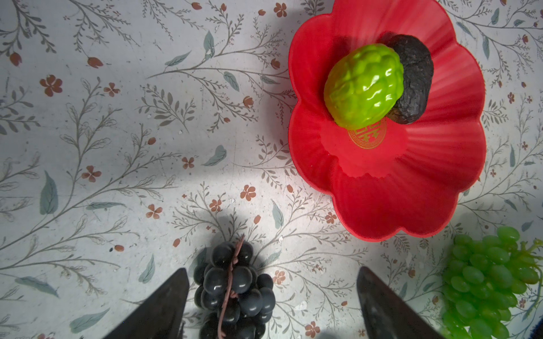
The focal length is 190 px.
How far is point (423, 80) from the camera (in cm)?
20.3
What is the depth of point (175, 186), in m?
0.191
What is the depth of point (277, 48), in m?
0.219
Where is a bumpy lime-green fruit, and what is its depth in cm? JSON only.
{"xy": [364, 82], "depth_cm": 16.9}
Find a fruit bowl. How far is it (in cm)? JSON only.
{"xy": [394, 172], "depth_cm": 25.1}
